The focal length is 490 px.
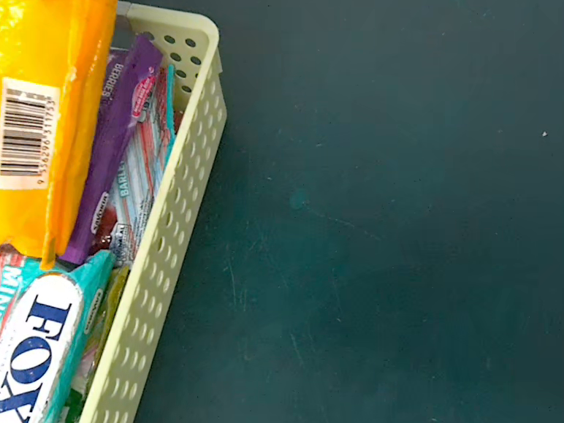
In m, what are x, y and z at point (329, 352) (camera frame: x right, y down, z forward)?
(0.030, 0.082, 0.311)

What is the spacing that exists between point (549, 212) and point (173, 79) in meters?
0.276

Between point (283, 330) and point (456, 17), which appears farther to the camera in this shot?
point (456, 17)

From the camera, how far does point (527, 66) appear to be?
387 millimetres

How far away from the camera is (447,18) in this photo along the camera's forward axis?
16.11 inches

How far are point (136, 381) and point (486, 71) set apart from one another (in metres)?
0.328

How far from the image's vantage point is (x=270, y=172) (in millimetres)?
362

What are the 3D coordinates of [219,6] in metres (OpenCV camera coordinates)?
(-0.055, -0.168, 0.426)

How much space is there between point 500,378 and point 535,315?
4.5cm

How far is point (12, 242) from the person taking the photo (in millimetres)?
251

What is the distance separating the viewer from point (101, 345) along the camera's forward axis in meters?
0.276

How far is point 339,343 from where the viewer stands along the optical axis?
31.3 centimetres

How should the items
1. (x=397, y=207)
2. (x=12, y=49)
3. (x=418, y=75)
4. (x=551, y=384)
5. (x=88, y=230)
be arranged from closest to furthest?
(x=12, y=49) → (x=88, y=230) → (x=551, y=384) → (x=397, y=207) → (x=418, y=75)

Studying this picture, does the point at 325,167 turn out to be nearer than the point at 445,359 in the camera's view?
No

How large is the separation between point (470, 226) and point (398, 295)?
69 mm

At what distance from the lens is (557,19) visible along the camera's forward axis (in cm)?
40.3

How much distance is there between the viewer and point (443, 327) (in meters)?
0.314
